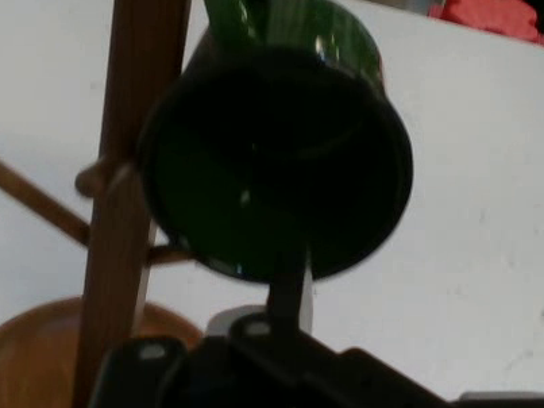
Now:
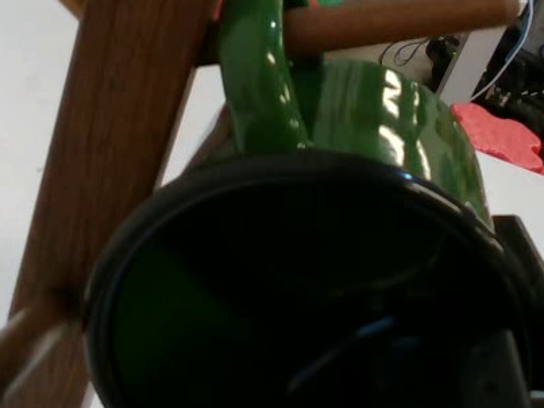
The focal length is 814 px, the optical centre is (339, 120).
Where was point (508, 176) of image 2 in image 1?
[501, 48]
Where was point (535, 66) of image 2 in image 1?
out of view
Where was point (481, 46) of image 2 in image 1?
out of view
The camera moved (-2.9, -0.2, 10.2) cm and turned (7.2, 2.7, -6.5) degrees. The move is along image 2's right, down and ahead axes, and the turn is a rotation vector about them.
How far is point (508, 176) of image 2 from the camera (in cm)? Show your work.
Match in image 1: (501, 48)
Lens distortion: small
Without the rotation = (501, 48) rotated by (-7.2, -2.7, 6.5) degrees = (462, 167)
Disparity in x = 462 - 508 = -46 px
Pixels from centre = 462 - 339 = 123 px
Depth = (focal length · move right - pixels from centre · move ahead) / disparity = (814 · (-2.9) - 123 · 10.2) / (-46) = (-2360.6 - 1254.6) / (-46) = -3615.2 / (-46) = 78.6 cm
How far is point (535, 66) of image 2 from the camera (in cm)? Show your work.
Match in image 1: out of view, so can't triangulate
Depth by eye ≈ 221.9 cm
